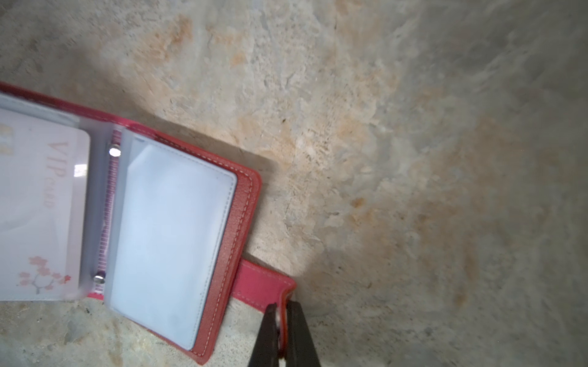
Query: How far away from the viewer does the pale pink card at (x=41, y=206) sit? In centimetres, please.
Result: ~9.8 cm
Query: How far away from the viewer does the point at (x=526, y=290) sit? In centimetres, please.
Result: ~8.1 cm
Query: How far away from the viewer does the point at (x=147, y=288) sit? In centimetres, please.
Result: ~11.3 cm
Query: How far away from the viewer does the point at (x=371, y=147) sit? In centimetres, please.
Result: ~8.9 cm
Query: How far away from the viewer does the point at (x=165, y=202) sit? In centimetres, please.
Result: ~10.3 cm
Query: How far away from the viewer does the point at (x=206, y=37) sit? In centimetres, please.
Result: ~10.2 cm
